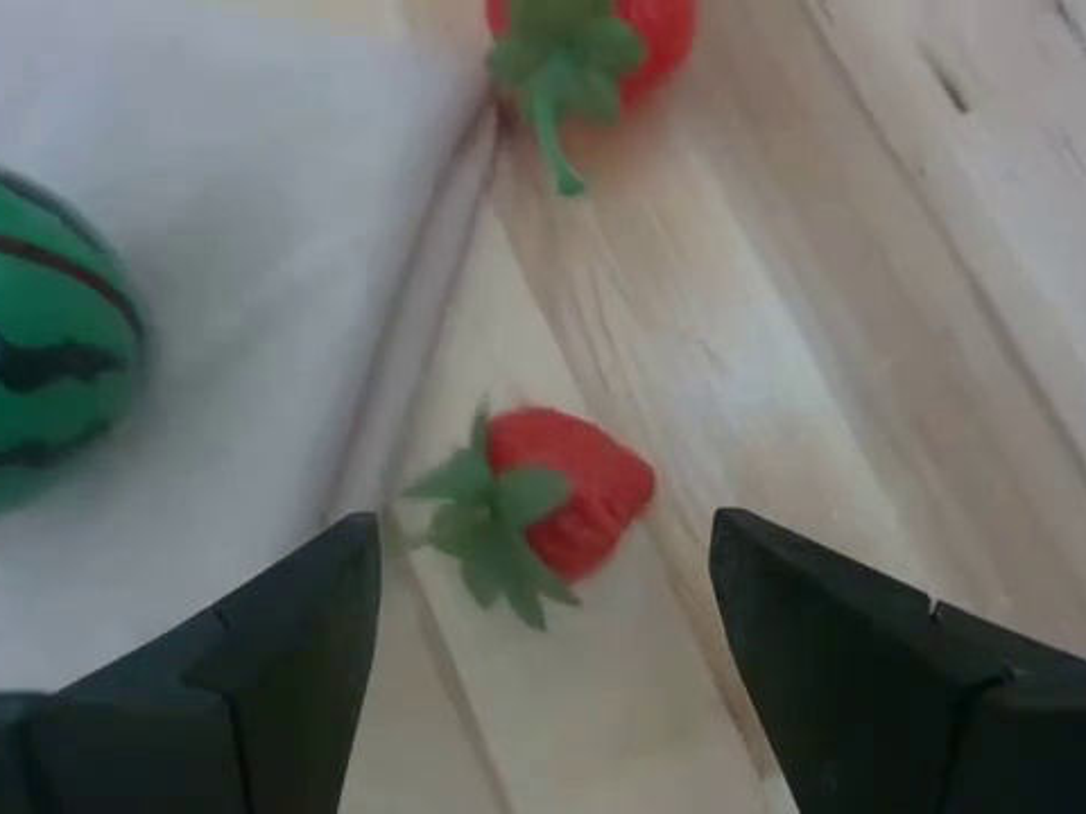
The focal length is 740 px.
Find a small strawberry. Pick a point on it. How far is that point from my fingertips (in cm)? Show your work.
Where the fingertips would meet: at (548, 535), depth ≈ 10.9 cm
Small strawberry: at (544, 489), depth ≈ 11.4 cm
Forward = object depth - fingertip depth = 11.4 - 10.9 = 0.5 cm
Right of the fingertips ≈ 0.0 cm
Down from the fingertips ≈ -0.6 cm
Total distance = sqrt(forward^2 + right^2 + down^2) = sqrt(0.5^2 + 0.0^2 + (-0.6)^2) = 0.8 cm
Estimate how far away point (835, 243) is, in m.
0.146
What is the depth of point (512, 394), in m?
0.149
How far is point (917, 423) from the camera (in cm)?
13.9
